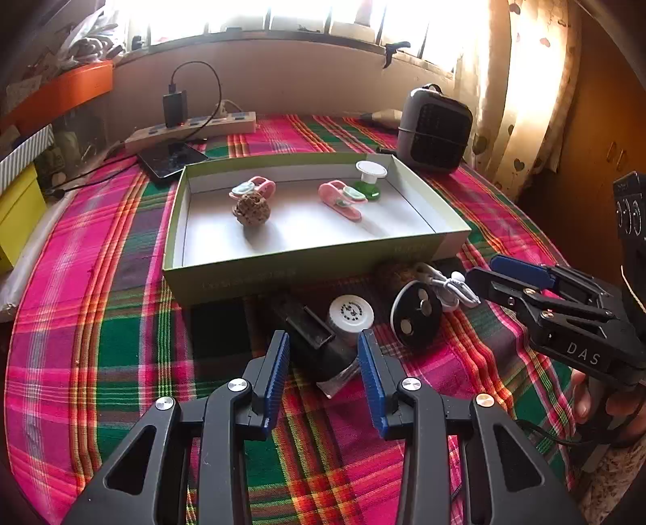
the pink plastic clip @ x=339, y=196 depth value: 22.6 cm
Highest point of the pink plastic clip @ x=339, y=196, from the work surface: 2.4 cm
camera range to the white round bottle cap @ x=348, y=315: 14.2 cm
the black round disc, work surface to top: 2.3 cm
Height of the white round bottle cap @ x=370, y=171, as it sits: 3.4 cm
